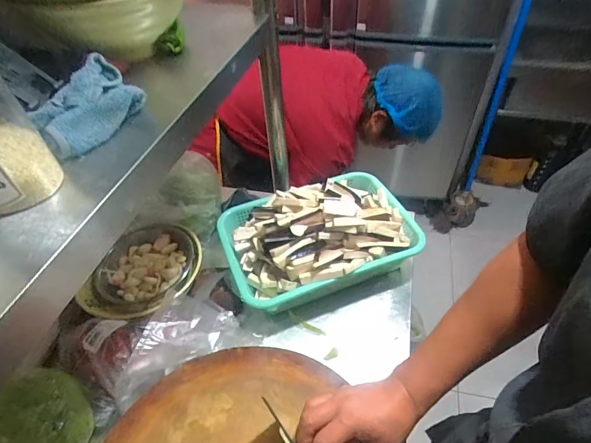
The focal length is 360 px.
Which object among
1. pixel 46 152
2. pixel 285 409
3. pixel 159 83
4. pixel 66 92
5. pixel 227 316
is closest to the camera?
pixel 46 152

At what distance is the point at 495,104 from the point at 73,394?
1.720 meters

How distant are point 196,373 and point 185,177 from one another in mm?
377

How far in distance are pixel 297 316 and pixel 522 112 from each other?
1302 mm

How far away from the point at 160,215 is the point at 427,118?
69.1 centimetres

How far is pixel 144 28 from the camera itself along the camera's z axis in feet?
1.475

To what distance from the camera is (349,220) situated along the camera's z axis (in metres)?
0.607

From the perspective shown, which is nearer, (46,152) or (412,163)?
(46,152)

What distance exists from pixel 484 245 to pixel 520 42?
87.9cm

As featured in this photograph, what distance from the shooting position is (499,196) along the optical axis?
6.318 ft

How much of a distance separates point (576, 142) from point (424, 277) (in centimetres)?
106.5

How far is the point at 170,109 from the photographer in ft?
1.814

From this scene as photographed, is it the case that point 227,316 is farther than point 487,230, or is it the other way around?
point 487,230

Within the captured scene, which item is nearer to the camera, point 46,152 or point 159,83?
point 46,152

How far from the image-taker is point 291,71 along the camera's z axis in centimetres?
131.9

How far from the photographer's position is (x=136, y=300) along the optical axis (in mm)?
625

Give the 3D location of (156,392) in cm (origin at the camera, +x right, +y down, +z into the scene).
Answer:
(-19.0, 23.5, 49.6)

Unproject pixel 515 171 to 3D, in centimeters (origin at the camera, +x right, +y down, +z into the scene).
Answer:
(117.7, -26.5, 186.8)

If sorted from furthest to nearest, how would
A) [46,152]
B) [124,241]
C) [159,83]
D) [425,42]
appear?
[425,42]
[124,241]
[159,83]
[46,152]

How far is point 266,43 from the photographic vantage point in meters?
0.616

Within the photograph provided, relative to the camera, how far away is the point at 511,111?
1397mm

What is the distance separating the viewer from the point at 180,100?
1.796 feet

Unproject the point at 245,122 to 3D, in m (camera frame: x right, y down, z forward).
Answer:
(-0.135, -0.267, 1.009)
